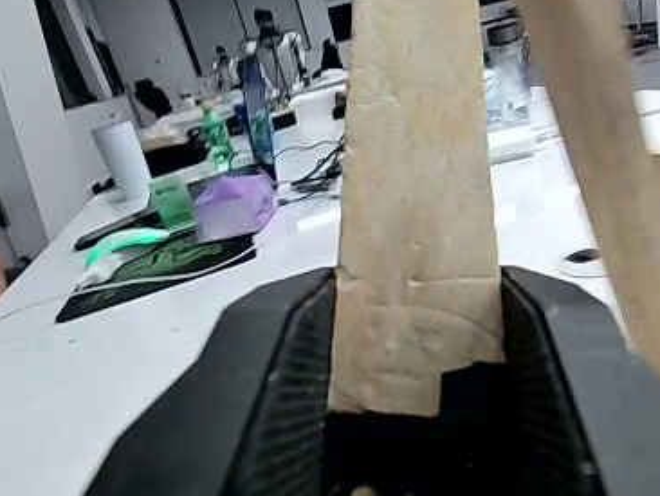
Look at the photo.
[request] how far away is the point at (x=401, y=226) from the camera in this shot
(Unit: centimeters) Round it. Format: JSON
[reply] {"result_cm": 10}
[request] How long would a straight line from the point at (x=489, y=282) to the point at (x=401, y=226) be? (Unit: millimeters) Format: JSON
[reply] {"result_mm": 19}
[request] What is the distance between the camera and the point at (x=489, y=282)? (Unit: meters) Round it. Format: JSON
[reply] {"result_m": 0.09}
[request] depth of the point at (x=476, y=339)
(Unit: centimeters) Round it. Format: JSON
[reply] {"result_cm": 9}
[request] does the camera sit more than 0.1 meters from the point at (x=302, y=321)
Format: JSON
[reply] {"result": false}
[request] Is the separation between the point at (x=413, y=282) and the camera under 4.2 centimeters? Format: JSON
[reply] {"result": false}
